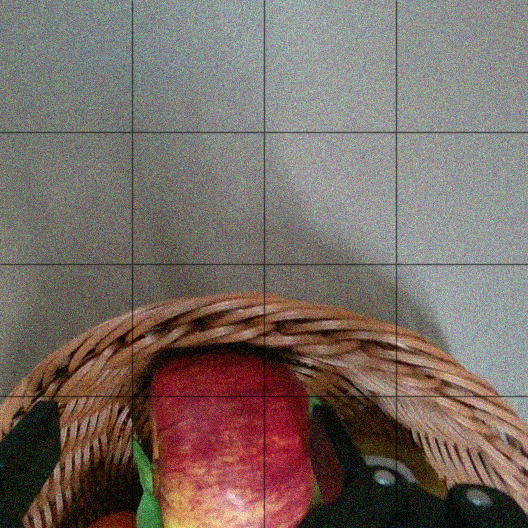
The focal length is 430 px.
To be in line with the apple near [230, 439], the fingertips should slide 0.016 metres to the right.
